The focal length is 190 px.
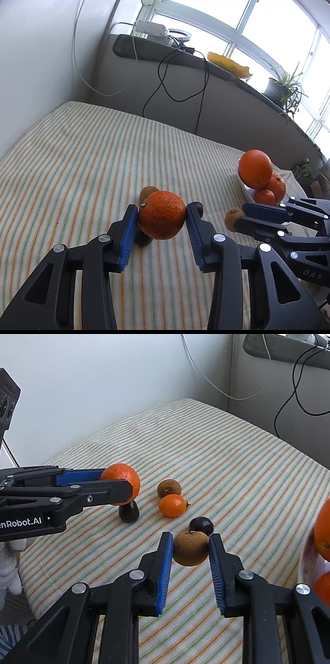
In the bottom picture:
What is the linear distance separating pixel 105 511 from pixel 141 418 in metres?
0.23

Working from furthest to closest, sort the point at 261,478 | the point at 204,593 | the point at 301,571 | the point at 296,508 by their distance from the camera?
the point at 261,478
the point at 296,508
the point at 204,593
the point at 301,571

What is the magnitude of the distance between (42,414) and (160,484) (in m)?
0.26

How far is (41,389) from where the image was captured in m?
0.24

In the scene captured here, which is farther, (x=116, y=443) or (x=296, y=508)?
(x=116, y=443)

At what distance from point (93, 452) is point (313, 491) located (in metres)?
0.34

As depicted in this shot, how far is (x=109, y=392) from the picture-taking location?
321 mm

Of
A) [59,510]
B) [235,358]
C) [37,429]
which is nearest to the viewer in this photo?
[59,510]

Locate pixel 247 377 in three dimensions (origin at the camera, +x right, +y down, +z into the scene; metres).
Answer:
(0.226, -0.347, 0.423)

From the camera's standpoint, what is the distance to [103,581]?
0.530ft

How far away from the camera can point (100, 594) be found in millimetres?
71

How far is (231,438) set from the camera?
28.4 centimetres

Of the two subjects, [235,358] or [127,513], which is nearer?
[127,513]

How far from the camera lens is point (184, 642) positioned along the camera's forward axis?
119 millimetres

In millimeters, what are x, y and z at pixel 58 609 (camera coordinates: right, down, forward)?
(-42, 42, 56)

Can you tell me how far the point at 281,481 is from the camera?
214mm

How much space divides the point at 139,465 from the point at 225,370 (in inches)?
17.00

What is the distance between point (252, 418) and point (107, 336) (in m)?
0.45

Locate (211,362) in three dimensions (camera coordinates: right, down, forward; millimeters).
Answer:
(115, -368, 406)

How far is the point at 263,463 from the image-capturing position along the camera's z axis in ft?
0.78

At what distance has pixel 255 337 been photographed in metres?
0.32

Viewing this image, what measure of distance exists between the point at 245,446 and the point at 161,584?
0.845 feet

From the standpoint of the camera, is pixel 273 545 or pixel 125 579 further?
pixel 273 545
